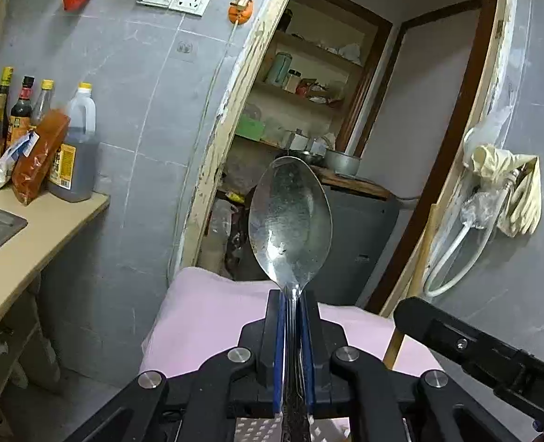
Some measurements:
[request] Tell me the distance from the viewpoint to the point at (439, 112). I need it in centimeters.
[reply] 111.5
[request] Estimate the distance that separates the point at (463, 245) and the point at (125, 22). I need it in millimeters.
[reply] 1161
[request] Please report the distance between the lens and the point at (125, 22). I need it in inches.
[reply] 18.9
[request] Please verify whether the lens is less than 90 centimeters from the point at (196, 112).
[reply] yes
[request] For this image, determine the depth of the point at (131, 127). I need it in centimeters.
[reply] 58.1
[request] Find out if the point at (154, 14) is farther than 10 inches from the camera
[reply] yes
